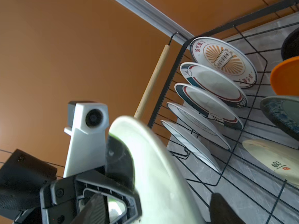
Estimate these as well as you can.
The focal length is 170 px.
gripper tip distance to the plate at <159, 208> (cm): 2.5
